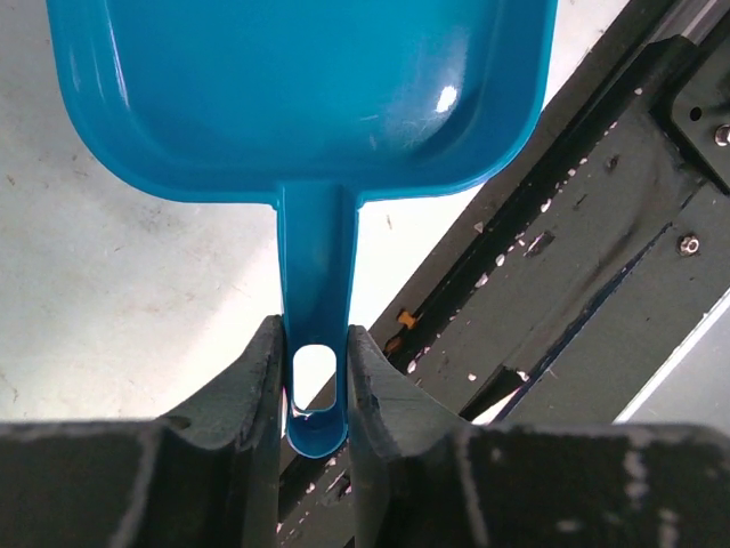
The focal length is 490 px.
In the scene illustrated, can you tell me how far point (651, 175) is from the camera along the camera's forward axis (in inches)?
9.83

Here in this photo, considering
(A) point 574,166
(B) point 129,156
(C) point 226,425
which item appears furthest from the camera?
(A) point 574,166

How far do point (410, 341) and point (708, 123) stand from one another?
17.4 cm

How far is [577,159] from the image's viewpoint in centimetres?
24.0

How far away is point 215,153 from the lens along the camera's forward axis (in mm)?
132

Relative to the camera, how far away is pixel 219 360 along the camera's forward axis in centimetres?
21.9

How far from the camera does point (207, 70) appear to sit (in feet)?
0.415

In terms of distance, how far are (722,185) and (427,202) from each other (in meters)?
0.150

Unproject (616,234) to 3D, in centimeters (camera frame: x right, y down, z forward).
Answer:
(12.4, -2.0, 25.3)

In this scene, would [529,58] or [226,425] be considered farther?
[529,58]

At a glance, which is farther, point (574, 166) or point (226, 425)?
point (574, 166)

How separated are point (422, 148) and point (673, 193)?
17.7 centimetres

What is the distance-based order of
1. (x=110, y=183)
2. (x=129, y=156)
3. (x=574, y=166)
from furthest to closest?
(x=574, y=166)
(x=110, y=183)
(x=129, y=156)

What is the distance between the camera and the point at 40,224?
0.611 ft

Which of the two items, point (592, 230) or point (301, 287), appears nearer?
point (301, 287)

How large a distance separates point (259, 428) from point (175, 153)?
82 millimetres

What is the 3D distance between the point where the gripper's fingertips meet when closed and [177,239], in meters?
0.091

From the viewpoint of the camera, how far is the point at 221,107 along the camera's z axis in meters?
0.130

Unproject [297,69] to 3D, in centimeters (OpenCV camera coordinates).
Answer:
(-1.9, -5.5, 13.1)

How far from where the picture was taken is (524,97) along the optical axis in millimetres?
131

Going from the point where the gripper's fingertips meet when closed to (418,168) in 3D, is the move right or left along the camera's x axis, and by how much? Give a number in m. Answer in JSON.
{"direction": "right", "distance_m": 0.028}

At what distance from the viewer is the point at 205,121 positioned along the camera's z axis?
13.0 centimetres

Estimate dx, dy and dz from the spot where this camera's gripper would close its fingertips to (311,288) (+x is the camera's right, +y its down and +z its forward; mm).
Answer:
(-1, -15, -18)

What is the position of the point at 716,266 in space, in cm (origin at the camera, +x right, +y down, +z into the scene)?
(18.3, -0.4, 27.0)

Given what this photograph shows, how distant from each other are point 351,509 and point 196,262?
0.152 meters

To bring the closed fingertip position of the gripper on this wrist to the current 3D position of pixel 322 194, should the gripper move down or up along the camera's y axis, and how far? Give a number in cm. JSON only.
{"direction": "up", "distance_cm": 3.9}

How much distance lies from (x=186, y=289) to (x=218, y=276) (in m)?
0.015
